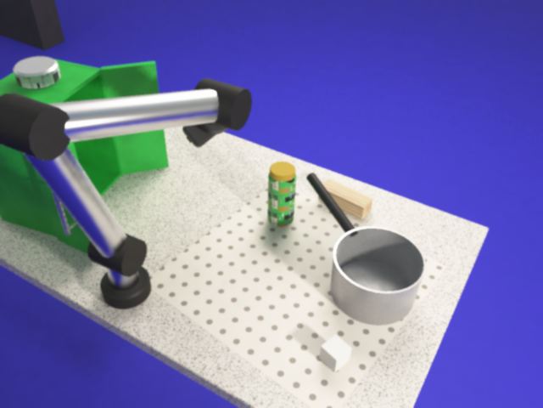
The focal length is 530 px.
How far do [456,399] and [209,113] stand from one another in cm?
119.3

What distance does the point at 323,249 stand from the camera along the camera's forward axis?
3.705 ft

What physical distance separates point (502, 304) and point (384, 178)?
30.12 inches

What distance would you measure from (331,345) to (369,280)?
0.205 m

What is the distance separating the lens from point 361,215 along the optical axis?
1195 mm

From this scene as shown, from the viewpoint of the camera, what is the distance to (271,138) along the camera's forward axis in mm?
2574

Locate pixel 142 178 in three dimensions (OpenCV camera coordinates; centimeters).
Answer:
(-32.1, -6.4, 130.7)

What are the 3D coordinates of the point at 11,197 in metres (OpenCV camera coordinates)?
(-0.548, -0.013, 1.111)

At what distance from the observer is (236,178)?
1.314 metres

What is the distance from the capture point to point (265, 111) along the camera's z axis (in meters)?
2.769

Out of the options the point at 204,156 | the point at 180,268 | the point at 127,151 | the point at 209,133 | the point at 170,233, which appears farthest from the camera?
the point at 204,156

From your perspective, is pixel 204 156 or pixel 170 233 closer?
pixel 170 233

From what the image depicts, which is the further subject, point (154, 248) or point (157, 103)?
point (154, 248)

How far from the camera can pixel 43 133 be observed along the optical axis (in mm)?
664

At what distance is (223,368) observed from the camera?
90.6 centimetres

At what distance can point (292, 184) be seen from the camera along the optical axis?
3.624 feet

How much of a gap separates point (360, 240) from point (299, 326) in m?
0.217
